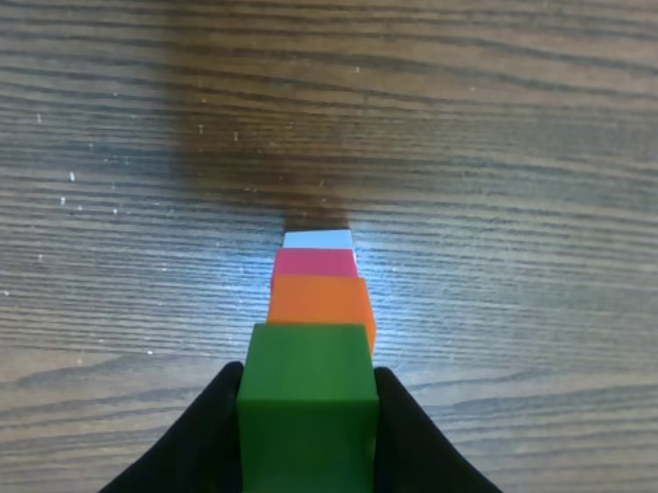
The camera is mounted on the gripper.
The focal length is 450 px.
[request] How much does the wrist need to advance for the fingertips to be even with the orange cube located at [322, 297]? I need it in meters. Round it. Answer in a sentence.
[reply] Along the tool axis, the orange cube located at [322, 297] sits beyond the tool tip by 0.02 meters.
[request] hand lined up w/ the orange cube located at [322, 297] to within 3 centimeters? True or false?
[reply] true
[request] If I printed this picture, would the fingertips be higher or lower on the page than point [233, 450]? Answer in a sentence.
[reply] The fingertips are higher in the picture.
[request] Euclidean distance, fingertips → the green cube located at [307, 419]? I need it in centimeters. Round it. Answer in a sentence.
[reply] The distance from the fingertips to the green cube located at [307, 419] is 2 centimeters.
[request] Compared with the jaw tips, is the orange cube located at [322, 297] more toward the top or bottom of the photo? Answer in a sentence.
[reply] The orange cube located at [322, 297] is nearer the top of the photo than the jaw tips.
